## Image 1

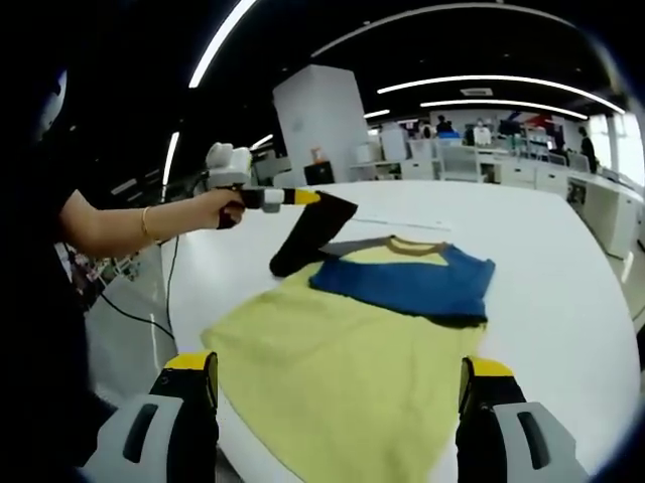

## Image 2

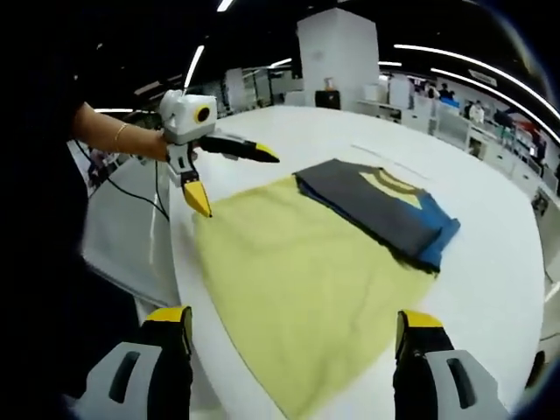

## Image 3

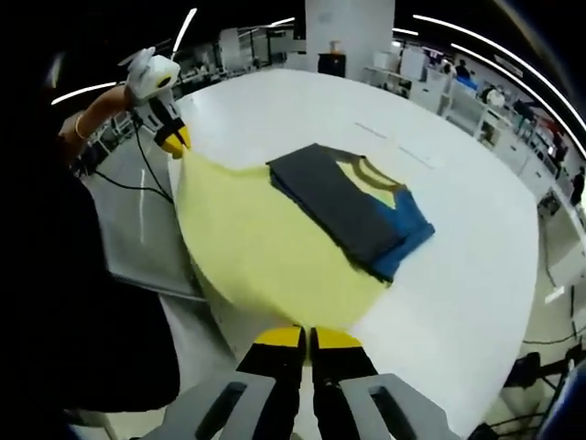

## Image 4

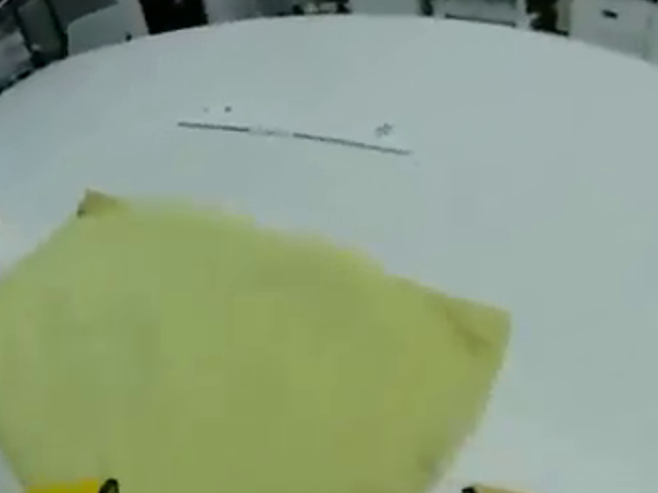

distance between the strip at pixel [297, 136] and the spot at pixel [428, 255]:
8.2 in.
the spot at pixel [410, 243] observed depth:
10.7 in.
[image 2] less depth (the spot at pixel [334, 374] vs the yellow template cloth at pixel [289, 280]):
The spot at pixel [334, 374].
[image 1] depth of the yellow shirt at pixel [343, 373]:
8.3 in.
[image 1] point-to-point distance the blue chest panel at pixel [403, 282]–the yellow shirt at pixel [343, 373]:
6.8 in.
